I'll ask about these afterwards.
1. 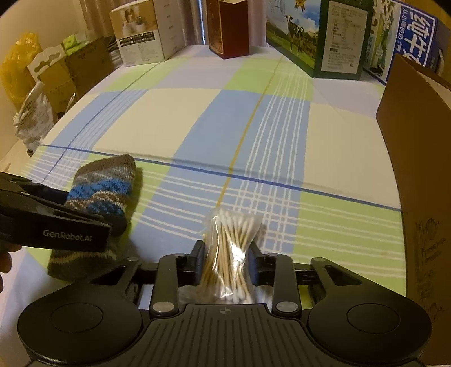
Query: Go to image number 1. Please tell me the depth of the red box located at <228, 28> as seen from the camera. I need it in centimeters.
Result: about 34.3 centimetres
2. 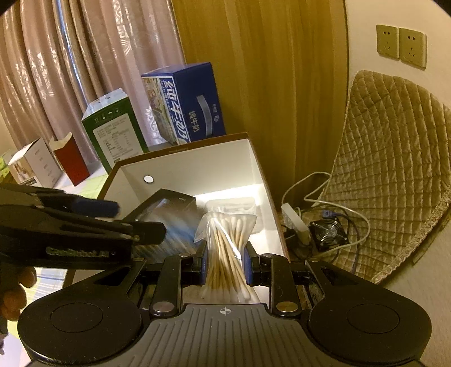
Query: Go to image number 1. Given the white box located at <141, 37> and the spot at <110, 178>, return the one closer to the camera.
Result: the spot at <110, 178>
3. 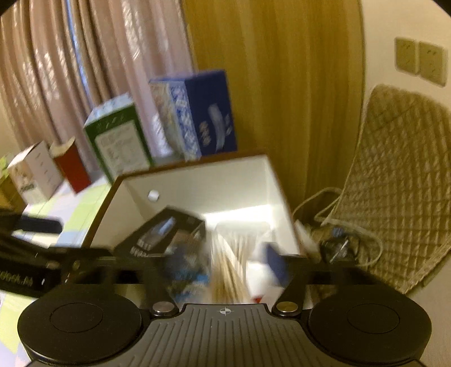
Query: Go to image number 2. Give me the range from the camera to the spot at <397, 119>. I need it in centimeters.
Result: about 33.5 centimetres
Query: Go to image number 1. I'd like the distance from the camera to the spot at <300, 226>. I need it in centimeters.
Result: about 17.6 centimetres
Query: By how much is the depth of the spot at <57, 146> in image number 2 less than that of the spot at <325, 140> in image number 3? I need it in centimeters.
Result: 13.3 centimetres
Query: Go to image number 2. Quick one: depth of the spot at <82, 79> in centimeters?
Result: about 102.1 centimetres
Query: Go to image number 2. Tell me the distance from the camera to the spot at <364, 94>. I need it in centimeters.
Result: about 41.3 centimetres
